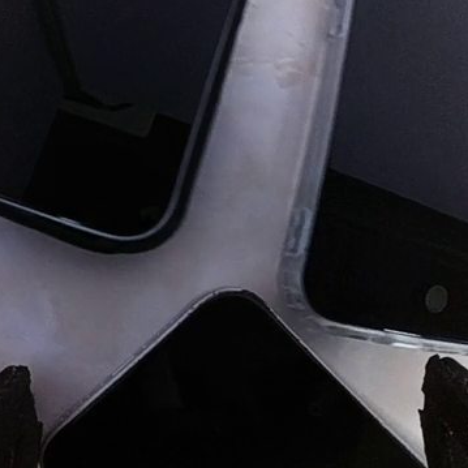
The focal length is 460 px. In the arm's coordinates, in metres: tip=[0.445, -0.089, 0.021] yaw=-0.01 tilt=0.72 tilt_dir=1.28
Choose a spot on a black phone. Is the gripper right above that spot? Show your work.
Black phone: at (411, 244)
Where the gripper would land: (220, 386)
Error right in the picture ~ 0.054 m
Error up in the picture ~ 0.033 m
Picture right, in the arm's axes = (cos(yaw), sin(yaw)) = (cos(-0.01), sin(-0.01)) = (1.000, -0.010)
Picture up, in the arm's axes = (-sin(yaw), cos(yaw)) = (0.010, 1.000)
Move = error right * picture right + error up * picture up = 0.054 * (1.000, -0.010) + 0.033 * (0.010, 1.000) = (0.054, 0.032) m
New position = tip + move = (0.445, -0.089) + (0.054, 0.032) = (0.499, -0.057) m
Length of the move = sqrt(0.054**2 + 0.032**2) = 0.063 m
Lined up (within 0.02 m)? 0.063 >= 0.02, so no
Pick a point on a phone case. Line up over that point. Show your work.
Phone case: at (292, 263)
Where the gripper would land: (220, 386)
Error right in the picture ~ 0.020 m
Error up in the picture ~ 0.029 m
Picture right, in the arm's axes = (cos(yaw), sin(yaw)) = (cos(-0.01), sin(-0.01)) = (1.000, -0.010)
Picture up, in the arm's axes = (-sin(yaw), cos(yaw)) = (0.010, 1.000)
Move = error right * picture right + error up * picture up = 0.020 * (1.000, -0.010) + 0.029 * (0.010, 1.000) = (0.020, 0.029) m
New position = tip + move = (0.445, -0.089) + (0.020, 0.029) = (0.465, -0.060) m
Length of the move = sqrt(0.020**2 + 0.029**2) = 0.035 m
Already lined up (within 0.02 m)? 0.035 >= 0.02, so no
